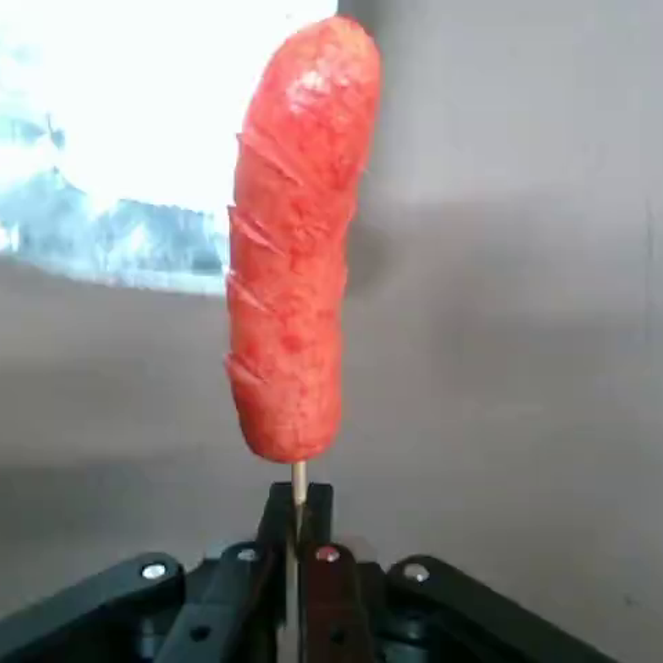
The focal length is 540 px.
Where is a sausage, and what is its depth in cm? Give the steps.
Pixel: (304, 138)
Edges: (231, 230), (344, 243)
Size in the image = sqrt((344 - 231)**2 + (243 - 230)**2) = 114 px
Real size ~ 2.2 cm
Distance from the camera = focal length * real size / size in the image = 540 * 2.2 / 114 = 10.4 cm
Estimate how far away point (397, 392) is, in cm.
24.8
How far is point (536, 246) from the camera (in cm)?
22.8
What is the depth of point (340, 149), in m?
0.098
